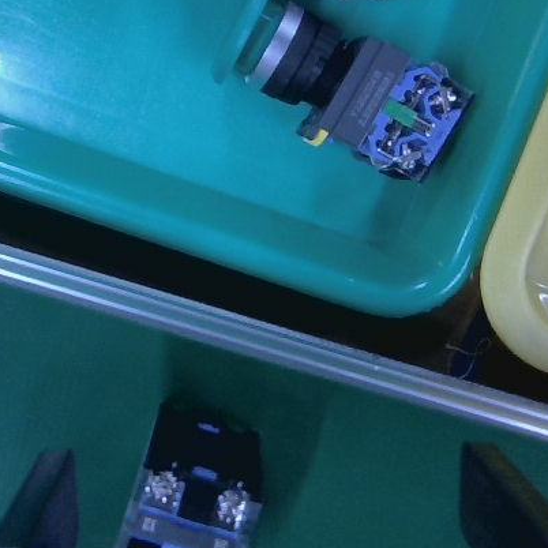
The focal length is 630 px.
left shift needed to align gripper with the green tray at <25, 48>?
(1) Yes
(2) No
(1)

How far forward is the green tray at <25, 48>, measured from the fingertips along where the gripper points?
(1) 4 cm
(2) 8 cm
(2)

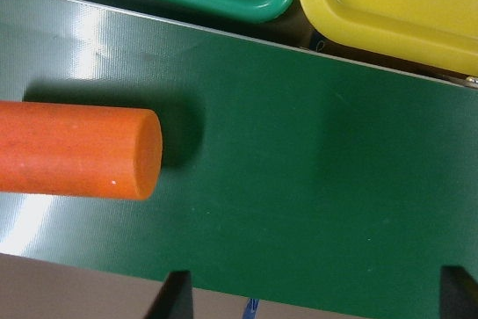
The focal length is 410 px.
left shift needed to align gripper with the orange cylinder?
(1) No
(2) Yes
(2)

